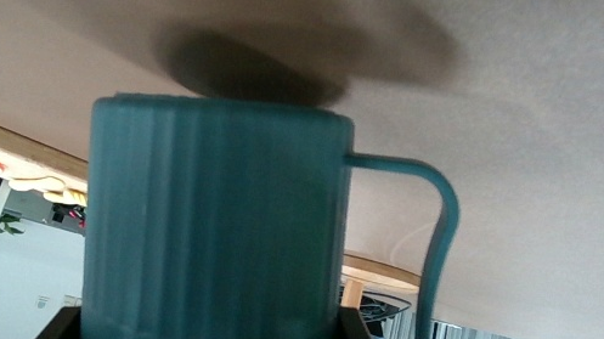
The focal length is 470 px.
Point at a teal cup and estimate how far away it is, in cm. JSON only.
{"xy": [219, 197], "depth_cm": 11.4}
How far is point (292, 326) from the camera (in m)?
0.123
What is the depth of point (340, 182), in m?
0.130
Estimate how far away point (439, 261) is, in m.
0.133
